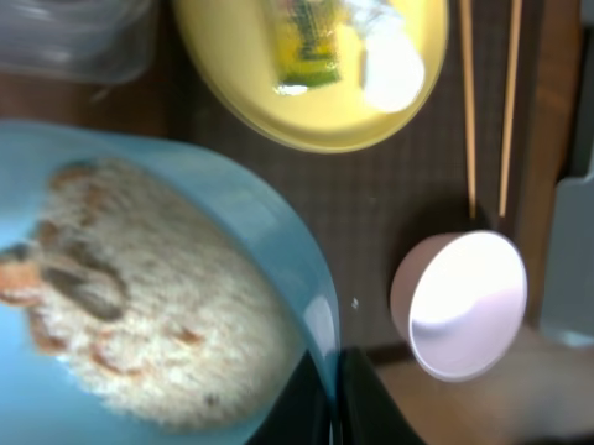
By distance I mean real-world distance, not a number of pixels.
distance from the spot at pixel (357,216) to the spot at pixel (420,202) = 0.060 m
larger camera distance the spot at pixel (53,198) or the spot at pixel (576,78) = the spot at pixel (576,78)
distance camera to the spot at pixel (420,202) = 0.327 m
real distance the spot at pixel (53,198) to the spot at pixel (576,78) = 0.444 m
